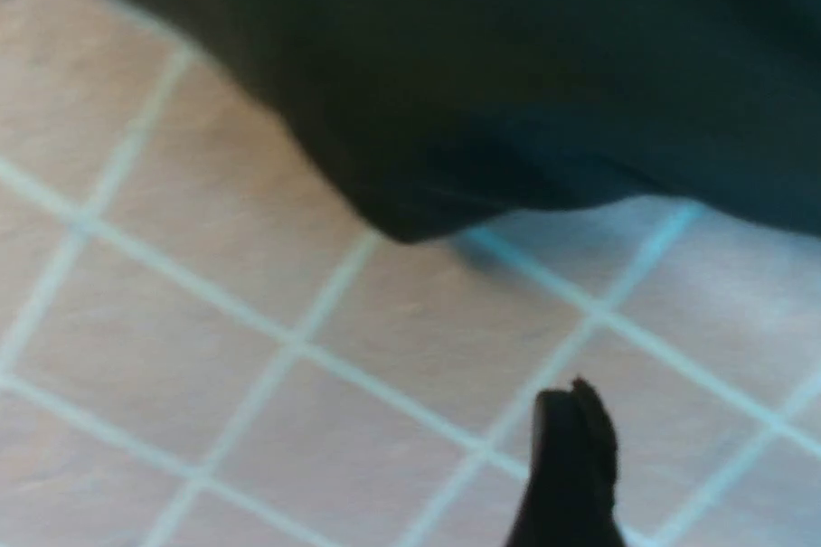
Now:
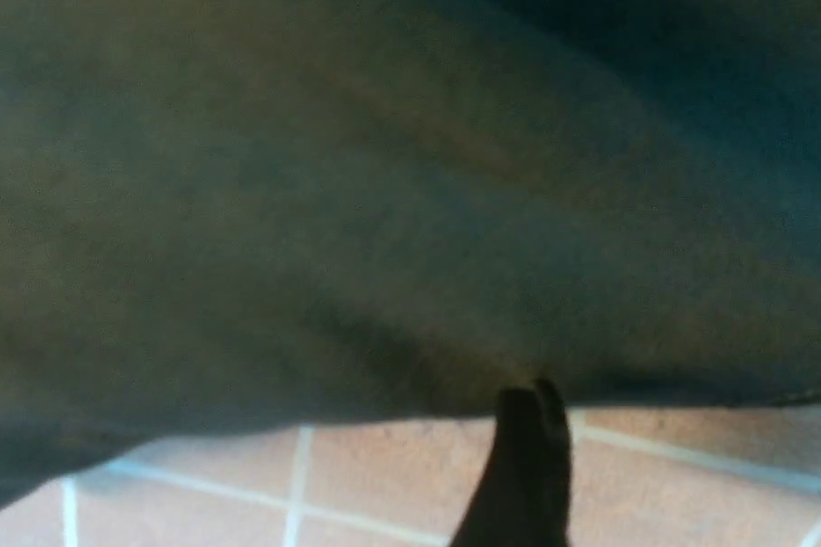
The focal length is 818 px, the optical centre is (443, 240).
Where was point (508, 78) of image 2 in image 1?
out of view
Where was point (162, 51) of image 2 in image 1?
out of view
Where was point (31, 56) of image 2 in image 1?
out of view
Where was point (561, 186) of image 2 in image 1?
out of view
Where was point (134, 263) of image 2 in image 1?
[613, 35]
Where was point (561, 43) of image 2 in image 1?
out of view
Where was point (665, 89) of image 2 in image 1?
out of view
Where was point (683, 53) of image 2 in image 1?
out of view
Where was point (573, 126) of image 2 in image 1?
out of view
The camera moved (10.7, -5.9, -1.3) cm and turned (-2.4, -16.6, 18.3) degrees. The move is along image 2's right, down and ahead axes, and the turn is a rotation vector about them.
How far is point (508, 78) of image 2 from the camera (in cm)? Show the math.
Same point in image 1: out of view, so can't triangulate
Depth ≈ 12.2 cm
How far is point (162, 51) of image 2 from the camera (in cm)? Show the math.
Same point in image 1: out of view, so can't triangulate
Depth ≈ 12.8 cm
